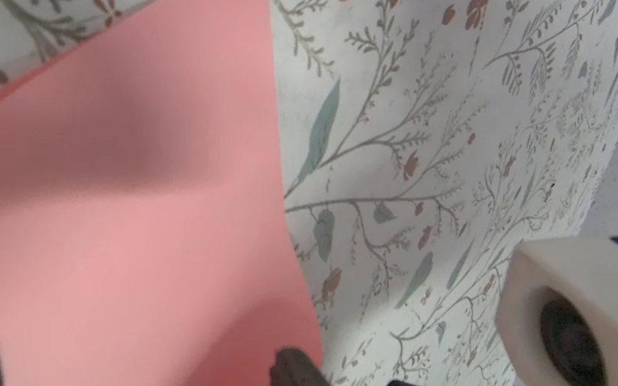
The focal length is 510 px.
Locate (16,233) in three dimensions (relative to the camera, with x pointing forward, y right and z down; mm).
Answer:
(82, -51, 8)

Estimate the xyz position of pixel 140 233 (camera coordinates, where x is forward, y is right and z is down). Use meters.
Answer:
(0.108, -0.036, 0.009)

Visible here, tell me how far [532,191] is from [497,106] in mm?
150

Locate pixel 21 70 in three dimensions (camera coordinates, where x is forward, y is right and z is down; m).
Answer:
(0.070, -0.044, -0.017)

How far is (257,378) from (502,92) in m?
0.175

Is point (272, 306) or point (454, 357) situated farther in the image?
point (454, 357)

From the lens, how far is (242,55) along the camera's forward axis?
0.367ft

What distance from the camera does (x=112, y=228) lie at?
0.331 feet

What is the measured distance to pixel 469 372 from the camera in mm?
487

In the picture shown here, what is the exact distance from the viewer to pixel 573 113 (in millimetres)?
423

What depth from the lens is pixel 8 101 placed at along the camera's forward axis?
7.0 centimetres

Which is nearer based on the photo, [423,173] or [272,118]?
[272,118]

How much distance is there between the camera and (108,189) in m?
0.095

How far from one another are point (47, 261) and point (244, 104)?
0.055 meters

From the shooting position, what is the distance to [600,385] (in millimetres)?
133

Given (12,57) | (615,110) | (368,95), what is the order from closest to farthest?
(12,57) < (368,95) < (615,110)

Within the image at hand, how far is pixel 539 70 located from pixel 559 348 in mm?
203

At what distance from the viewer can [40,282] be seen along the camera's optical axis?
0.091m

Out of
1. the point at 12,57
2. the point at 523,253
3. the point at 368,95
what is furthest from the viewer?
the point at 368,95

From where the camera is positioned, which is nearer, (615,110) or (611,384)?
(611,384)

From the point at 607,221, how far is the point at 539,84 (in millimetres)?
450

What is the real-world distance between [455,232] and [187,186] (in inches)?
8.36

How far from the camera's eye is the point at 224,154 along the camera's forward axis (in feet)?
0.398
